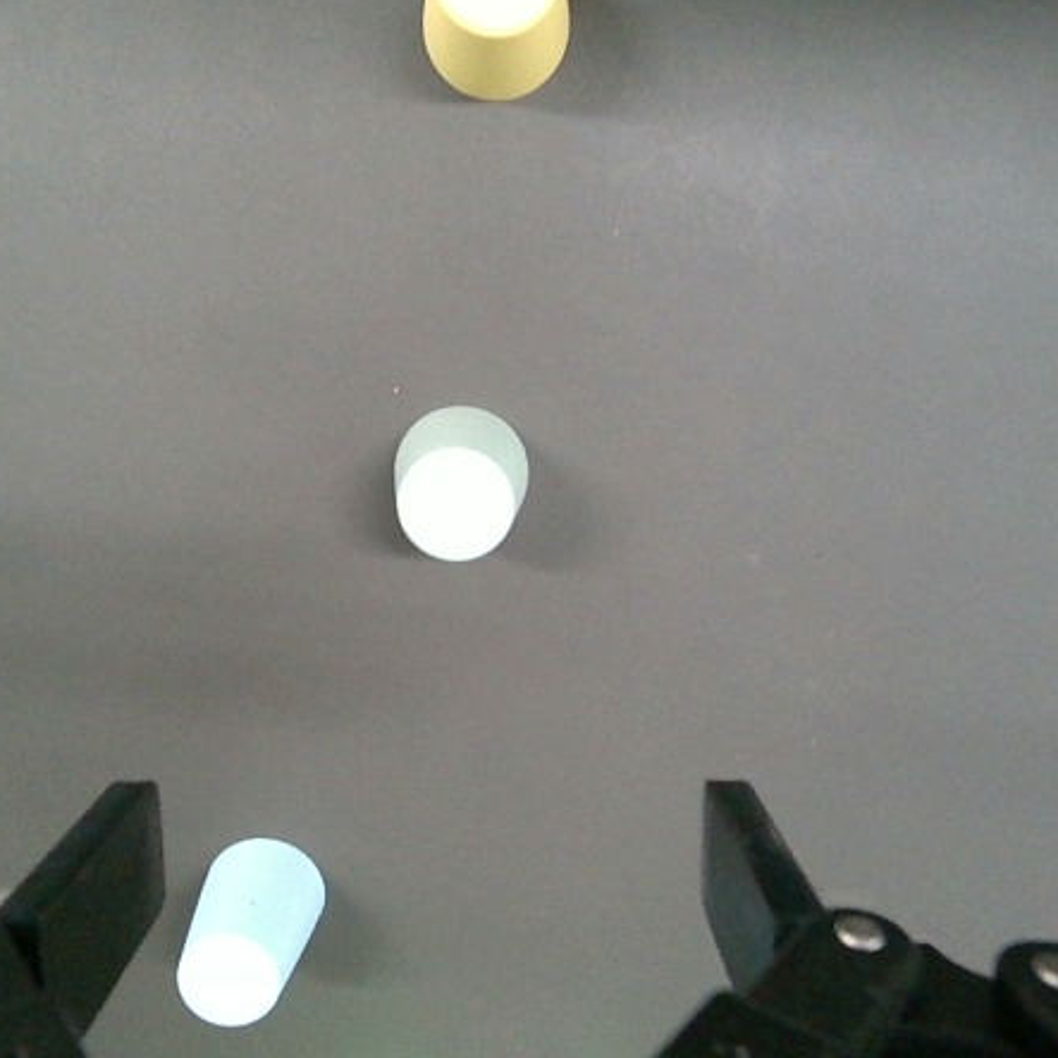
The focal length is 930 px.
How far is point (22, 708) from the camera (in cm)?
56.5
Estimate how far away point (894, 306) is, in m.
0.51
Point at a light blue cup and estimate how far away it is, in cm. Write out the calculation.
Pixel: (254, 932)
Endpoints: (194, 909), (301, 956)
Size in pixels = √((301 − 194)² + (956 − 909)²) = 117 px
Actual size ≈ 6.8 cm
Distance = focal length × actual size ÷ size in pixels = 930 × 6.8 ÷ 117 = 54.1 cm
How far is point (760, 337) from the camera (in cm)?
51.2
